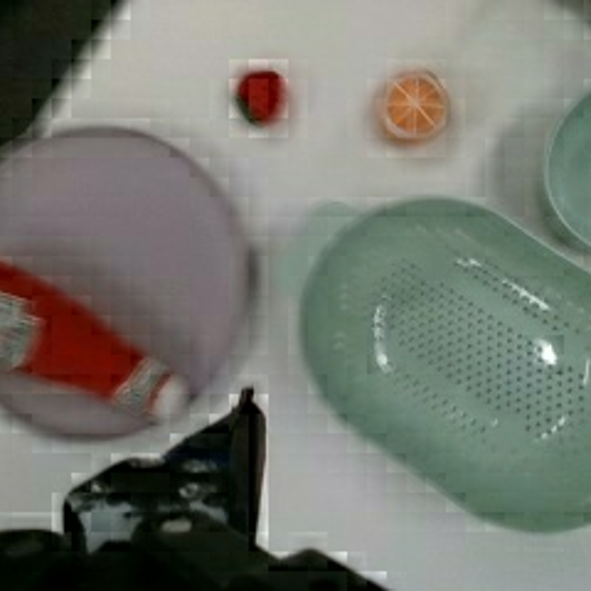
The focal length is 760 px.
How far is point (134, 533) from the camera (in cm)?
10.7
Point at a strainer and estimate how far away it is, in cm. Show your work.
Pixel: (481, 358)
Opposite edges: (416, 472), (553, 250)
Size in pixels = √((553 − 416)² + (472 − 250)²) = 261 px
Actual size ≈ 18.4 cm
Depth = focal length × actual size ÷ size in pixels = 760 × 18.4 ÷ 261 = 53.6 cm
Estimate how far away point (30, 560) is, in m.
0.094
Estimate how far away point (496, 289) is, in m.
0.536
